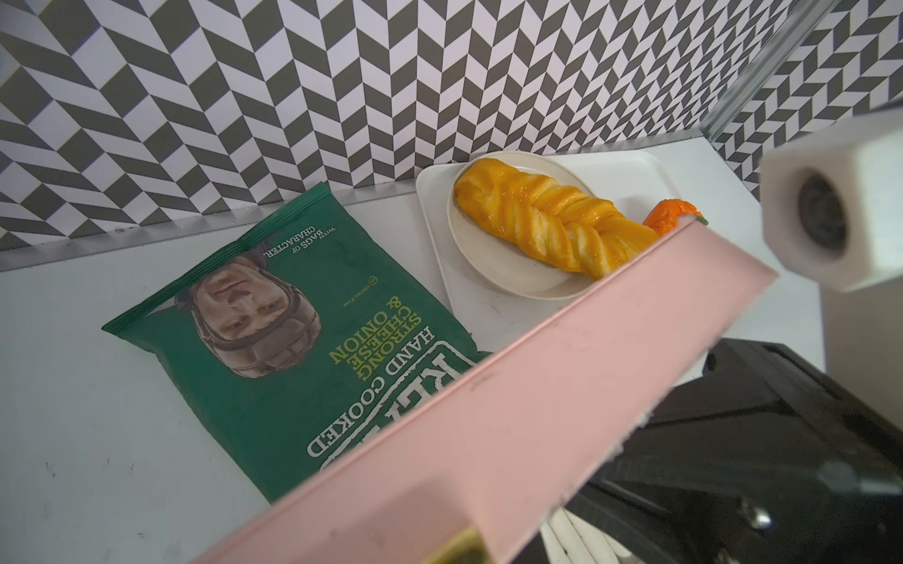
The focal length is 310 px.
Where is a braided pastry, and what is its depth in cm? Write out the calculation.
Position in the image: (537, 219)
Edge pixels: (536, 260), (569, 185)
Apparent size = sqrt((569 - 536)^2 + (260 - 185)^2) = 82 px
True size ≈ 9.4 cm
Distance = focal length * true size / apparent size = 310 * 9.4 / 82 = 35.5 cm
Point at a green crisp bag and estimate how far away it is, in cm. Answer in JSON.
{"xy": [292, 341], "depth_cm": 27.2}
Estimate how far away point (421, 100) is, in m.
0.316
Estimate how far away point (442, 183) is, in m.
0.388
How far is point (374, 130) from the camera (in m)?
0.322
